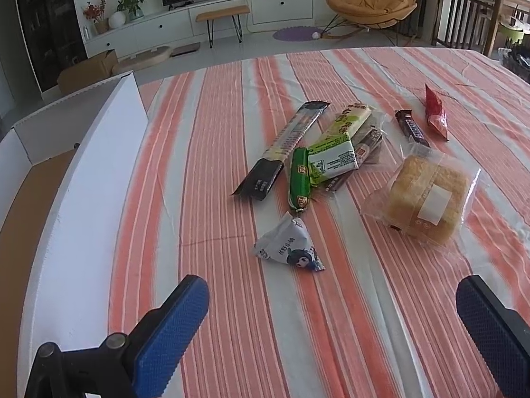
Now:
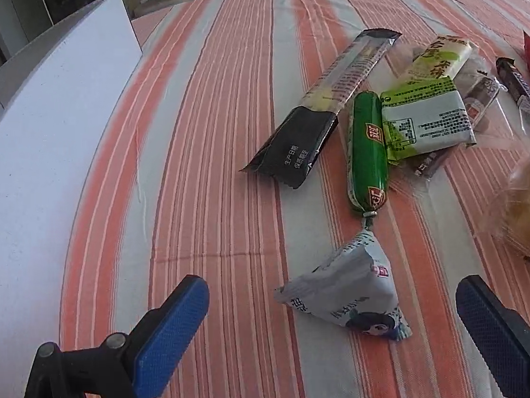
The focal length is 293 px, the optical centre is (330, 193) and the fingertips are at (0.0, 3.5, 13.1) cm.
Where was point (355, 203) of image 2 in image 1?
[292, 206]
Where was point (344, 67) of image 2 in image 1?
[289, 132]
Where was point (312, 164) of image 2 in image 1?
[270, 188]
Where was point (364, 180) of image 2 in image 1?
[295, 194]
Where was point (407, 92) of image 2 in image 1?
[322, 145]
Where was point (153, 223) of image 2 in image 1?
[178, 226]
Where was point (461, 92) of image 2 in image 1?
[354, 141]
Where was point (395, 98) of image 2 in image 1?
[315, 149]
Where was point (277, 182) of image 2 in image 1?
[251, 200]
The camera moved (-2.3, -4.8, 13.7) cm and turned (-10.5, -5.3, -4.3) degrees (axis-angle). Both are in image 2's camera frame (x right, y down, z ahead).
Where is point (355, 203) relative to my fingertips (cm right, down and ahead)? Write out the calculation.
In image 1: (292, 206)
Lens distortion: small
Without the rotation = (292, 206) rotated by (10.5, 5.3, 4.3) degrees = (320, 150)
Shift in y = 150 − 203 = -53 px
Pixels from centre = 150 − 193 = -43 px
Depth = (focal length × move down − pixels from centre × move ahead) ÷ shift = (293 × (-4.8) − (-43) × 13.7) ÷ (-53) = (-1406.4 − (-589.1)) ÷ (-53) = -817.3 ÷ (-53) = 15.4 cm
Right of the camera = (x − centre x) × depth ÷ focal length = (355 − 330) × 15.4 ÷ 293 = 1.3 cm
Down from the camera = (y − centre y) × depth ÷ focal length = (203 − 193) × 15.4 ÷ 293 = 0.5 cm
From the fingertips = (right, down, depth) − fingertips = (1.3, 0.5, 15.4) − (0.0, 3.5, 13.1) = (1.3, -3.0, 2.3) cm
Would closing now pinch that exact spot? no
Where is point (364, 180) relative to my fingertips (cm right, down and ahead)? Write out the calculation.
In image 1: (295, 194)
Lens distortion: small
Without the rotation = (295, 194) rotated by (10.5, 5.3, 4.3) degrees = (324, 138)
Shift in y = 138 − 180 = -42 px
Pixels from centre = 138 − 193 = -55 px
Depth = (focal length × move down − pixels from centre × move ahead) ÷ shift = (293 × (-4.8) − (-55) × 13.7) ÷ (-42) = (-1406.4 − (-753.5)) ÷ (-42) = -652.9 ÷ (-42) = 15.5 cm
Right of the camera = (x − centre x) × depth ÷ focal length = (364 − 330) × 15.5 ÷ 293 = 1.8 cm
Down from the camera = (y − centre y) × depth ÷ focal length = (180 − 193) × 15.5 ÷ 293 = -0.7 cm
From the fingertips = (right, down, depth) − fingertips = (1.8, -0.7, 15.5) − (0.0, 3.5, 13.1) = (1.8, -4.2, 2.4) cm
Would closing now pinch that exact spot? no
